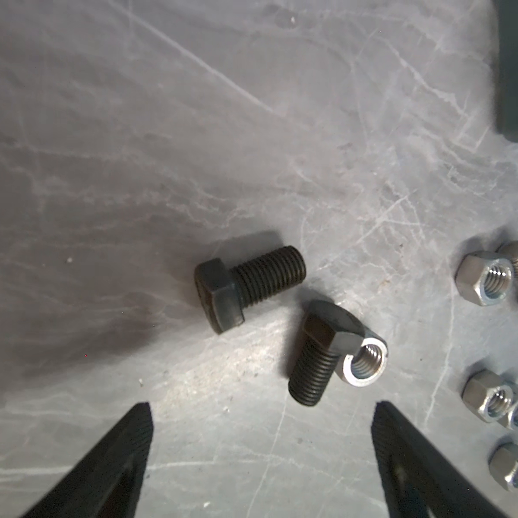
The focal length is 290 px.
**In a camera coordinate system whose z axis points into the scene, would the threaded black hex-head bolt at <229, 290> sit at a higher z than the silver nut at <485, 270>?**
no

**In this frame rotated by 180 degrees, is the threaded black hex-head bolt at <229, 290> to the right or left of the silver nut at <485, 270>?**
right

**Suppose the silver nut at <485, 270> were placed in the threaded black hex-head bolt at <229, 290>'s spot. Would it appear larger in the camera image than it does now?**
yes

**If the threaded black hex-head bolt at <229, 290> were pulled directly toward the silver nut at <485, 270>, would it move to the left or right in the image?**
right

